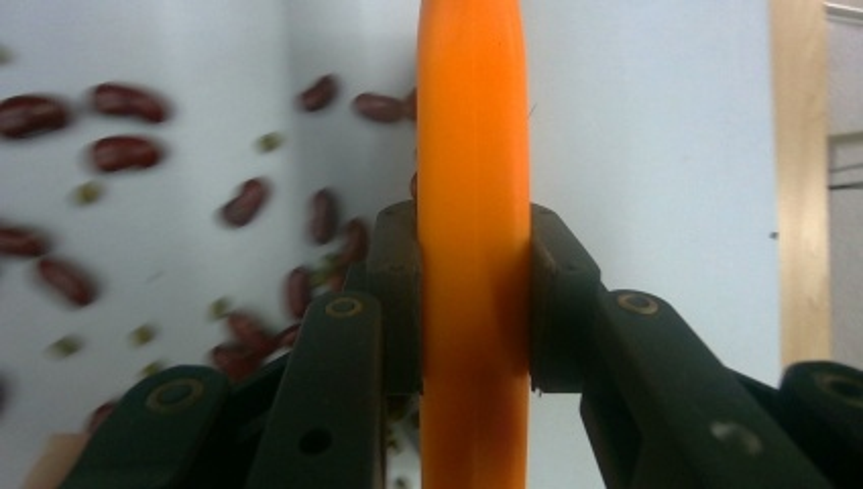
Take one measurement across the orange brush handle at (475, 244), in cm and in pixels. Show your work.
Physical size: about 2.0 cm
Edges: (420, 244), (530, 244)
Size in the image = 530 - 420 = 110 px
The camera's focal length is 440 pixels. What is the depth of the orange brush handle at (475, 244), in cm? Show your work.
Depth = focal length * physical size / size in the image = 440 * 2.0 / 110 = 8.0 cm
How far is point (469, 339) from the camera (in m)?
0.08
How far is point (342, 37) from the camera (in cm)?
13.5
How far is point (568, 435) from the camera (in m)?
0.19
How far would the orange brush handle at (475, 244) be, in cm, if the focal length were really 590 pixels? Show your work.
Depth = focal length * physical size / size in the image = 590 * 2.0 / 110 = 10.7 cm
